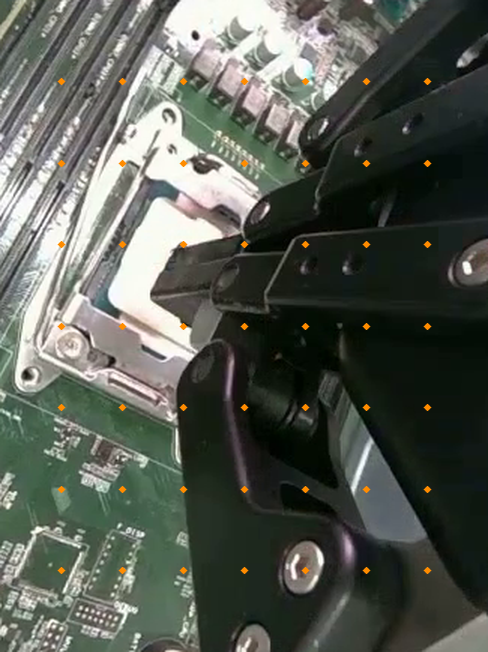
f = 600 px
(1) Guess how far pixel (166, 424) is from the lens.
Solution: About 188 mm from the camera.
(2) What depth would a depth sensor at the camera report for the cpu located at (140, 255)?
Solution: 179 mm from the camera.
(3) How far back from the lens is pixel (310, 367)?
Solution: Around 114 mm.
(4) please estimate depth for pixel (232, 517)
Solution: Pixel (232, 517) sits about 85 mm away.
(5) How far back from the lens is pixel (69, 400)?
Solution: 175 mm or so.
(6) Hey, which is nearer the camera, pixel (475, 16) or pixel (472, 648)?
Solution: I'd say pixel (472, 648).
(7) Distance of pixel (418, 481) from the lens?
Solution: 67 mm from the camera.
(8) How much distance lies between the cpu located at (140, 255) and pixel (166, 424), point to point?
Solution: It's about 53 mm.
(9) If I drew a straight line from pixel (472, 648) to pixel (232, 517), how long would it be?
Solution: Best guess: 34 mm.
